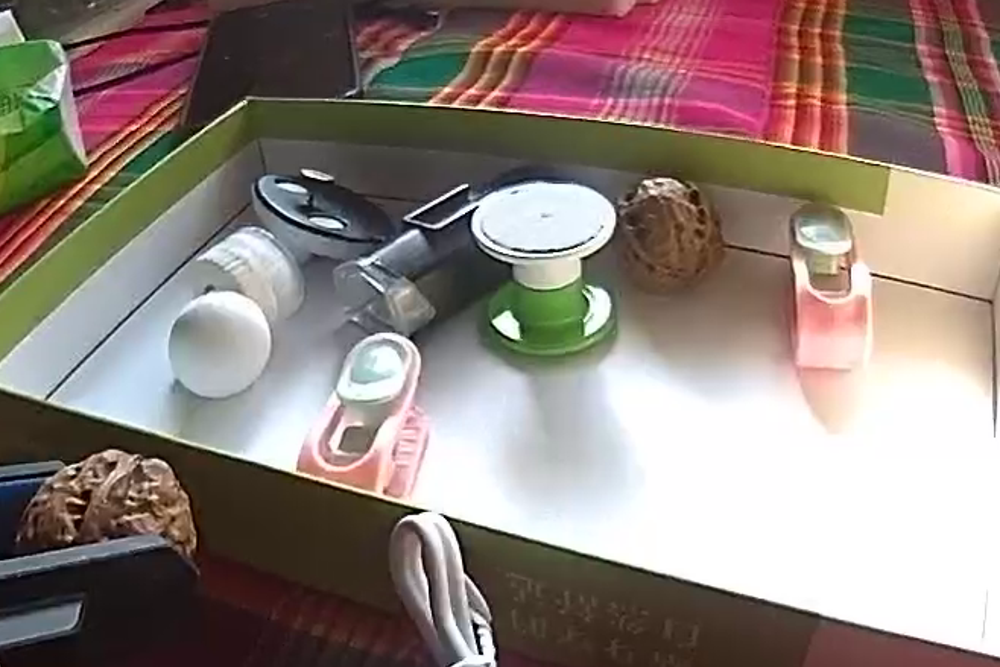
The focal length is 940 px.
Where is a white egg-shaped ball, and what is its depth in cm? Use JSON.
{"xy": [216, 335], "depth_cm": 21.9}
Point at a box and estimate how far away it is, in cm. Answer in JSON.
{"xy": [698, 518], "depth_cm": 19.0}
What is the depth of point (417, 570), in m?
0.140
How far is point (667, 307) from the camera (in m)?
0.237
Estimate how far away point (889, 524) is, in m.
0.182
